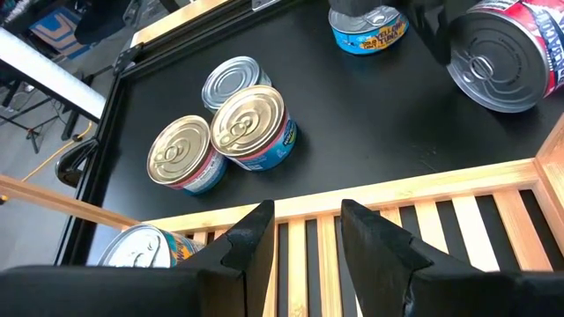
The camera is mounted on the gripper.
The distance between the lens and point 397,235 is 7.3 centimetres.
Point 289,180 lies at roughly 28.7 centimetres from the camera.
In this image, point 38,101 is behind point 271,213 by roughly 293.8 centimetres.
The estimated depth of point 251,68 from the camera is 34.4 centimetres.
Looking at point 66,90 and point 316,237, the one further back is point 66,90.
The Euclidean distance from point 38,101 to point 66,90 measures 197.1 centimetres.
